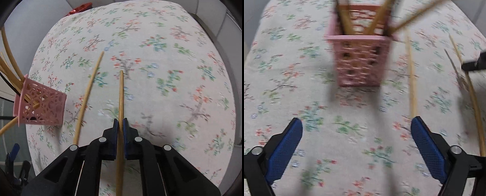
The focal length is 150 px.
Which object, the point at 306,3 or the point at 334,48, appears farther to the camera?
the point at 306,3

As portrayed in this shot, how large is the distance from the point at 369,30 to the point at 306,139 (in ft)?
0.555

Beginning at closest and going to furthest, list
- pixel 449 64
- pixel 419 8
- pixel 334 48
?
1. pixel 334 48
2. pixel 449 64
3. pixel 419 8

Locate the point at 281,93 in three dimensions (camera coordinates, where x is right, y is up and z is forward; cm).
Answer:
(-13.3, 0.5, 21.6)

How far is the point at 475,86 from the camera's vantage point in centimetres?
23.8

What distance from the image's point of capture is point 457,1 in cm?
82.7

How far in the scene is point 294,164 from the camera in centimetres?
16.9

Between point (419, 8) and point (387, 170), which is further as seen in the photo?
point (419, 8)

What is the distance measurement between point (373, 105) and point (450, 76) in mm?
158

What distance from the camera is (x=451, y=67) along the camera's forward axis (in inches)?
10.12

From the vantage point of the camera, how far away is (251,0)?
343 millimetres

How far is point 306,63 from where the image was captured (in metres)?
0.245

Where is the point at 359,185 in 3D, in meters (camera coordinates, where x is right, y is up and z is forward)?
(-0.005, -0.110, 0.164)

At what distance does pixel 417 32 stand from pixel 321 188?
0.342m

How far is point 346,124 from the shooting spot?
0.202 meters

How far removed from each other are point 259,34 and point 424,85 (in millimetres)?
339

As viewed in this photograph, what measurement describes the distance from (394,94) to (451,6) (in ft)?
1.354

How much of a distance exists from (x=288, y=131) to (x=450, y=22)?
1.451 ft

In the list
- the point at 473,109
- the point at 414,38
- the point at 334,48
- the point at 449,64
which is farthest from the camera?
the point at 414,38

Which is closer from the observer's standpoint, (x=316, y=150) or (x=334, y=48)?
(x=334, y=48)

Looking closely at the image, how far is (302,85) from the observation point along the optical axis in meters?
0.226

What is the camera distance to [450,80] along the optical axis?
243 mm

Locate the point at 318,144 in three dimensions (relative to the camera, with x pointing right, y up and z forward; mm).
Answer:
(-60, -62, 186)
